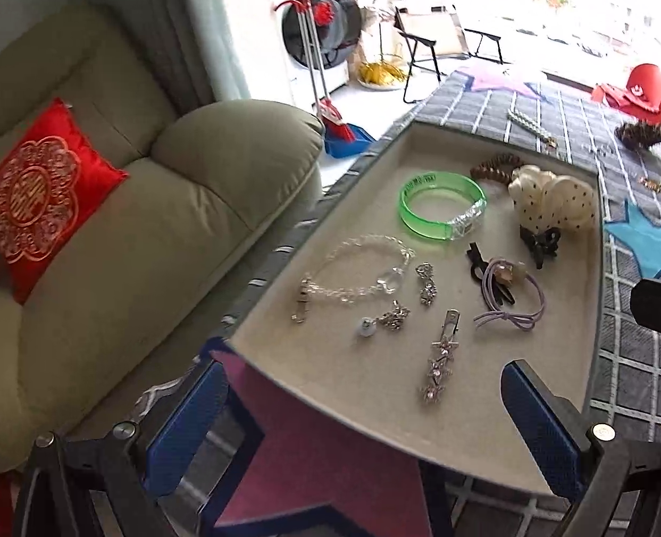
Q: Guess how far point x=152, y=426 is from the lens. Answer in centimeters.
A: 7.2 cm
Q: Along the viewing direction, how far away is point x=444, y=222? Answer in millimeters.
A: 242 mm
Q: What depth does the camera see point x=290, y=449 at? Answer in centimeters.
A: 17.7 cm
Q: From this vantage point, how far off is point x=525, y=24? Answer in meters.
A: 1.358 m
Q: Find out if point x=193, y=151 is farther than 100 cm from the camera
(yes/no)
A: no
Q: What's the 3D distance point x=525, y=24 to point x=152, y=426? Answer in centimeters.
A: 238.1 cm
